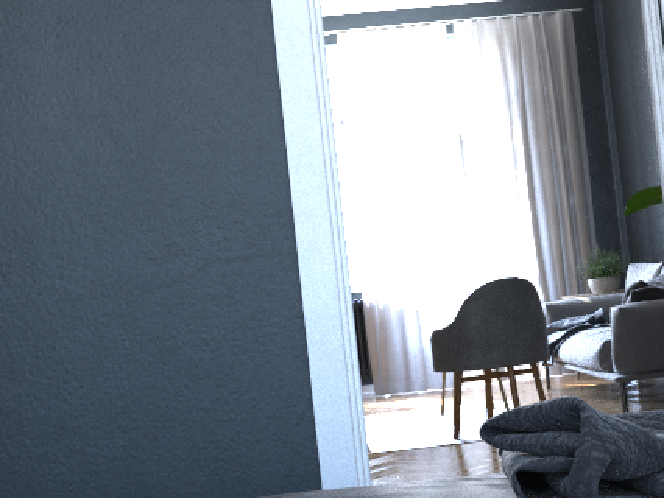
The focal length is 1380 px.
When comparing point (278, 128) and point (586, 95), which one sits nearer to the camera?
point (278, 128)

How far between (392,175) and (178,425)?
7.65 m

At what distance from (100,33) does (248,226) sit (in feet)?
1.68

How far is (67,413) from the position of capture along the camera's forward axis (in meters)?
2.92

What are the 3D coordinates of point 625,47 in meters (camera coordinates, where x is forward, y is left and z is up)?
(9.91, -2.14, 1.47)

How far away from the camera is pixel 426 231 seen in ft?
34.3

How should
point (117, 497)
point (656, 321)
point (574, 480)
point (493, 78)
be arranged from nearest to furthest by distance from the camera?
point (574, 480), point (117, 497), point (656, 321), point (493, 78)

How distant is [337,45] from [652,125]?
265cm

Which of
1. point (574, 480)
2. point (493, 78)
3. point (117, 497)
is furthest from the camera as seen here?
point (493, 78)

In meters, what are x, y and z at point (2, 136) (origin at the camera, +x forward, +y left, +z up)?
(2.93, 0.69, 0.24)

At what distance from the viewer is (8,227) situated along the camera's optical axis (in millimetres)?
2930

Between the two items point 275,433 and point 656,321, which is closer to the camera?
point 275,433

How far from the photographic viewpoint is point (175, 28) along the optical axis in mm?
2951

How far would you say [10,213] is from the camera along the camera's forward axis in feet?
9.61

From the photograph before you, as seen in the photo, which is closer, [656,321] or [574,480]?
[574,480]

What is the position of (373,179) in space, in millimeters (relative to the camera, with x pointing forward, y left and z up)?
(10466, -316, 526)

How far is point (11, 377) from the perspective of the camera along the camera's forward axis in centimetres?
292

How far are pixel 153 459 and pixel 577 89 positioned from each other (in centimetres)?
812

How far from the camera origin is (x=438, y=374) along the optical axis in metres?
10.4

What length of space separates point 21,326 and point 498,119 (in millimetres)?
7862

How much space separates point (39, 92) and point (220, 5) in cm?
42

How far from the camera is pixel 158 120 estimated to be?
2944 mm

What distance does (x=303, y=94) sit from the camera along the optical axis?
9.59 feet
